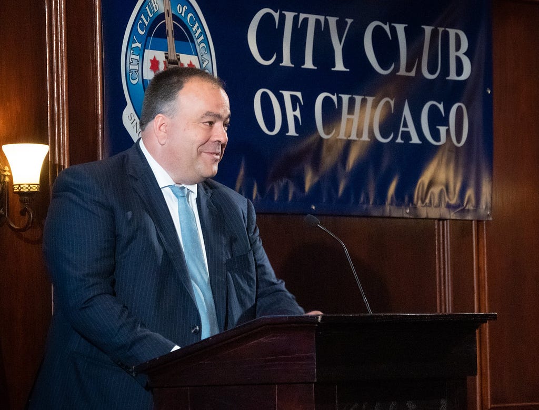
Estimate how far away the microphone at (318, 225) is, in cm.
504.7
